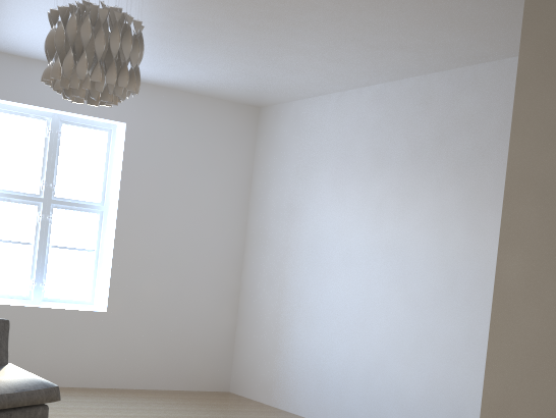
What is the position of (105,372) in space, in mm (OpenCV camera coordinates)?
(-1560, 1476, 8014)

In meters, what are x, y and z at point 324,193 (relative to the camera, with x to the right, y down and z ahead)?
(0.39, -0.13, 7.82)

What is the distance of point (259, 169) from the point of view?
878cm

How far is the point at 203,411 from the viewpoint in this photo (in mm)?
7335

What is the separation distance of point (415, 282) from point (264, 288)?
2.08 meters

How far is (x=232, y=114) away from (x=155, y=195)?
113 cm

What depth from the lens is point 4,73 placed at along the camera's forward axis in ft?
24.8

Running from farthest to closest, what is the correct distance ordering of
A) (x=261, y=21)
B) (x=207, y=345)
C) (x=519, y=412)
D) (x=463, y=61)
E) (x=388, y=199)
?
(x=207, y=345)
(x=388, y=199)
(x=463, y=61)
(x=261, y=21)
(x=519, y=412)

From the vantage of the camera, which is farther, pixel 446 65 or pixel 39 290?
pixel 39 290

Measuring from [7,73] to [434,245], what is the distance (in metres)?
3.80

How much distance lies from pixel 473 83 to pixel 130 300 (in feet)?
11.8

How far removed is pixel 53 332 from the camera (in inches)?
305

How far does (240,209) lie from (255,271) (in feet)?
2.10

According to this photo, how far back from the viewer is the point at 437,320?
6456 mm

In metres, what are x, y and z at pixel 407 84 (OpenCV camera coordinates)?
(0.99, -0.95, 7.09)

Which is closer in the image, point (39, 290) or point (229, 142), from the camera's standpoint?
point (39, 290)

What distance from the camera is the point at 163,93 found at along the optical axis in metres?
8.36

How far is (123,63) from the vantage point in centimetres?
337

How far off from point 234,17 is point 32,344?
3491mm

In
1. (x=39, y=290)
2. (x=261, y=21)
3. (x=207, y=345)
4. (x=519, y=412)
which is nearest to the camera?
(x=519, y=412)

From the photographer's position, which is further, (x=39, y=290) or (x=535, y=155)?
(x=39, y=290)

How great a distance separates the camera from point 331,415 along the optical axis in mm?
7323

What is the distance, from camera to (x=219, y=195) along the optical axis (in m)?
8.67
